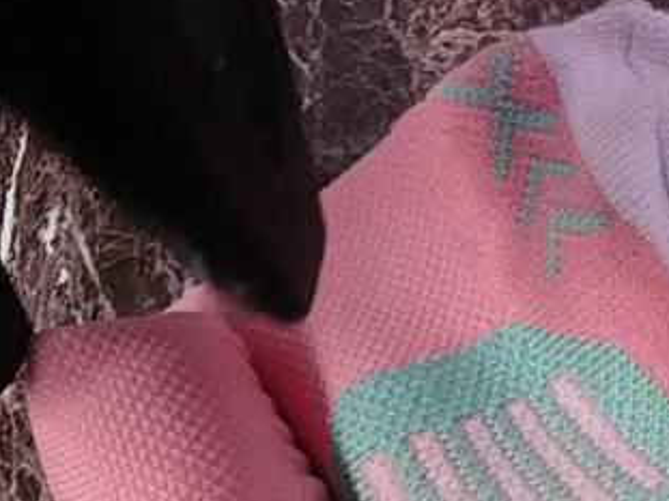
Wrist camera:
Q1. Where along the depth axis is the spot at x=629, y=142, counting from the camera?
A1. The depth is 3.7 inches.

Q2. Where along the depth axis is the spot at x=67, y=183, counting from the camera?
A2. The depth is 7.2 inches.

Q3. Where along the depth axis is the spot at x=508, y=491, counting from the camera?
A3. The depth is 3.4 inches.

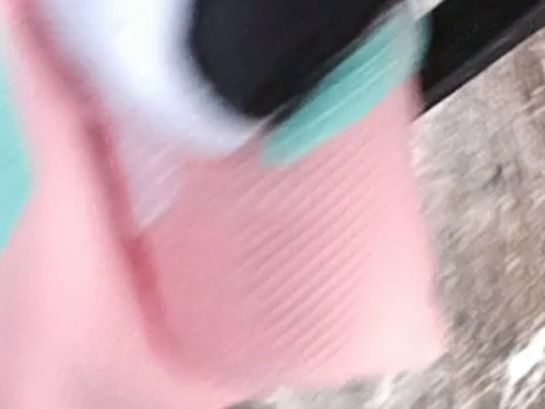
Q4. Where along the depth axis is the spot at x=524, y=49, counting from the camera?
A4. The depth is 5.3 inches.

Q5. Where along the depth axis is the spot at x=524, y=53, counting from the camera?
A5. The depth is 5.3 inches.

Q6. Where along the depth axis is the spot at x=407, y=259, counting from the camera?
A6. The depth is 3.0 inches.

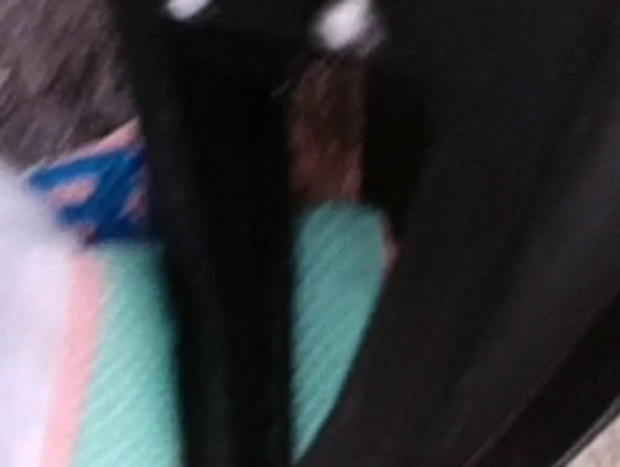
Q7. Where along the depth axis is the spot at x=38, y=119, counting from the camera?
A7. The depth is 4.7 inches.

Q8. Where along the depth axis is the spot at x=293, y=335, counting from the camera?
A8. The depth is 3.2 inches.

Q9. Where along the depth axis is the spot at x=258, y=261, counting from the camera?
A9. The depth is 3.2 inches.

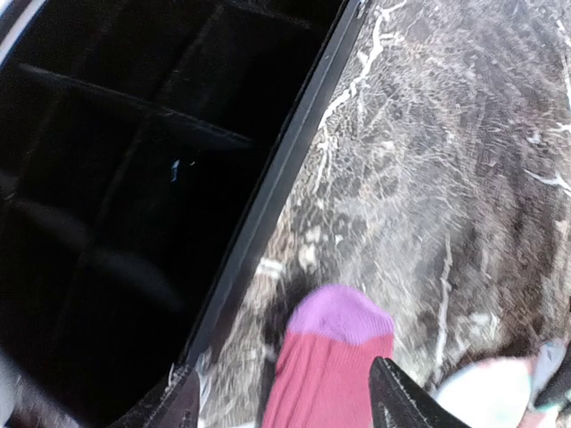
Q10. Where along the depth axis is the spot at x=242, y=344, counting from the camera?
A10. The depth is 7.3 inches.

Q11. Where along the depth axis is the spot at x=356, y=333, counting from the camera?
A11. The depth is 6.8 inches.

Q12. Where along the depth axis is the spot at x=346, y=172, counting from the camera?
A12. The depth is 7.8 inches.

